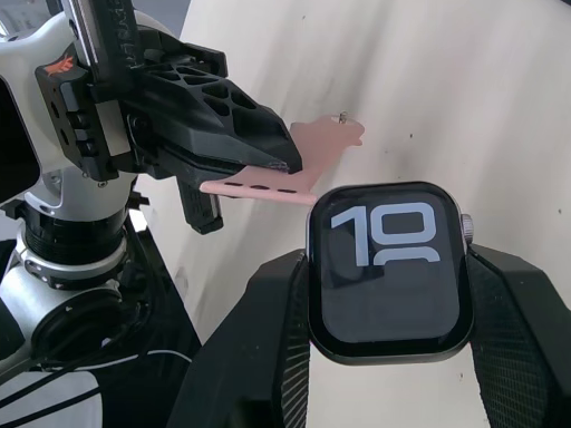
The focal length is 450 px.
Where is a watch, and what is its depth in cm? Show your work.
Pixel: (389, 272)
Opposite edges: (382, 184), (394, 362)
Span in the image = √((394 − 382)² + (362 − 184)²) = 178 px
True span ≈ 3.9 cm
Depth = focal length × true span / span in the image = 450 × 3.9 / 178 = 9.9 cm
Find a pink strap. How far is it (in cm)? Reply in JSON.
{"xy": [320, 146], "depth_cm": 14.9}
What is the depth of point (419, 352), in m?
0.087
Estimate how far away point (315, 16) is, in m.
0.347
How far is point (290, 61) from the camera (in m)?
0.364
